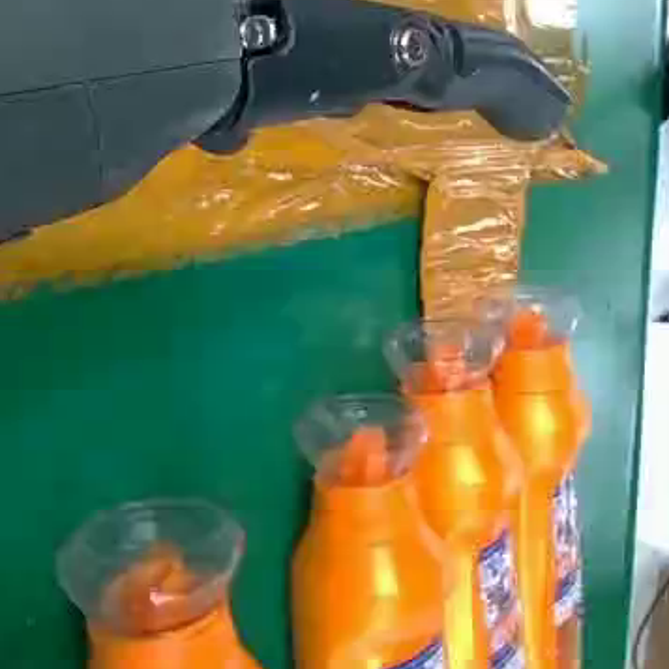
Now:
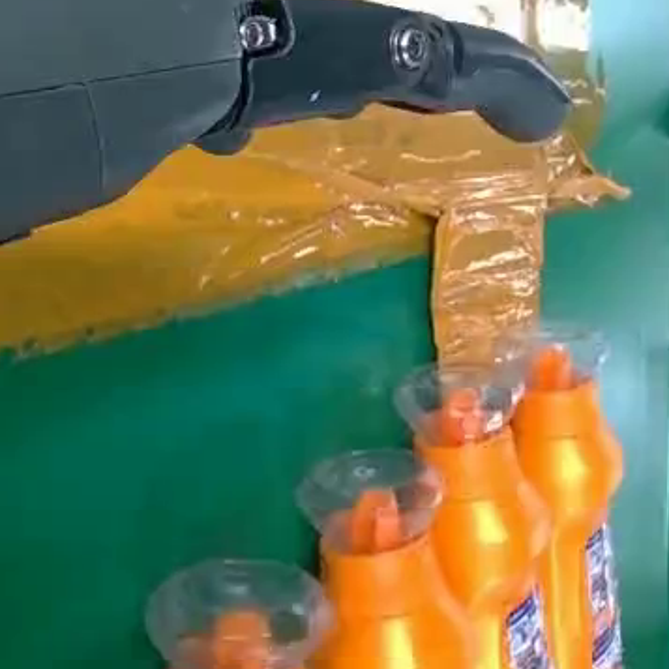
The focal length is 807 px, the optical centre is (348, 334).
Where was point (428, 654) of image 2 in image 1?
[408, 580]
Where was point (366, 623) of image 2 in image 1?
[354, 547]
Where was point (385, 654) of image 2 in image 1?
[369, 577]
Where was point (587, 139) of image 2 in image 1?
[569, 115]
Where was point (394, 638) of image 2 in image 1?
[378, 562]
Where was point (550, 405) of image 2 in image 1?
[526, 362]
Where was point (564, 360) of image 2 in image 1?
[541, 321]
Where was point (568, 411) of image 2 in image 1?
[543, 368]
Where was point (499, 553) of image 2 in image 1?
[475, 494]
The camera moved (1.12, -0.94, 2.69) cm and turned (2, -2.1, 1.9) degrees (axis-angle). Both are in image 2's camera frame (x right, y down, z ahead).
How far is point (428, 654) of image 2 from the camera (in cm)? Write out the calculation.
Same point in image 1: (408, 580)
Lens distortion: small
Without the rotation = (408, 580) rotated by (-2, 2.1, -1.9) degrees = (447, 609)
Disparity in y = 609 - 654 = -45 px
Pixels from centre = 609 - 334 = 275 px
Depth = (focal length * move down - pixels from centre * move ahead) / disparity = (807 * (-0.94) - 275 * 2.69) / (-45) = (-758.58 - 739.75) / (-45) = -1498.33 / (-45) = 33.3 cm
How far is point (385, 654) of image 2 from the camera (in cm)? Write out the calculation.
Same point in image 1: (369, 577)
Lens distortion: small
Without the rotation = (369, 577) rotated by (-2, 2.1, -1.9) degrees = (408, 607)
Disparity in y = 607 - 654 = -47 px
Pixels from centre = 607 - 334 = 273 px
Depth = (focal length * move down - pixels from centre * move ahead) / disparity = (807 * (-0.94) - 273 * 2.69) / (-47) = (-758.58 - 734.37) / (-47) = -1492.95 / (-47) = 31.8 cm
